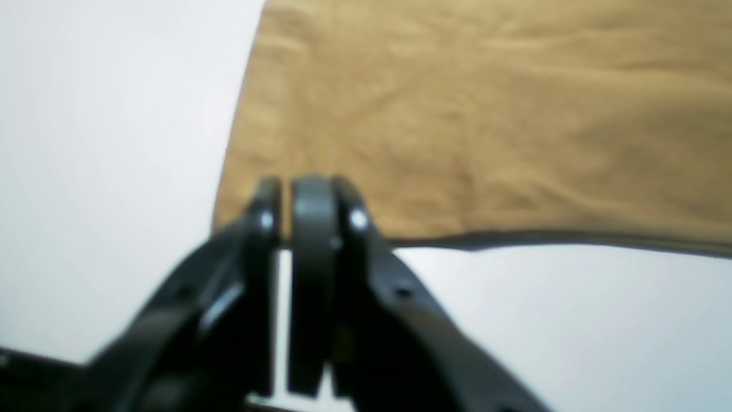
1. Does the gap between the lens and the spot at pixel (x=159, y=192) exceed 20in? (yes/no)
no
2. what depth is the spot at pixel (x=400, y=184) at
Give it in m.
0.22
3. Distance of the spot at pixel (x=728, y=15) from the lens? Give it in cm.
29
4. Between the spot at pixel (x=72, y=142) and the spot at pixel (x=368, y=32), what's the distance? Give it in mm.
145
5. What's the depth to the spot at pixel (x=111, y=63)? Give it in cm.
24
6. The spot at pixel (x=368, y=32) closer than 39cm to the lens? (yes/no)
yes
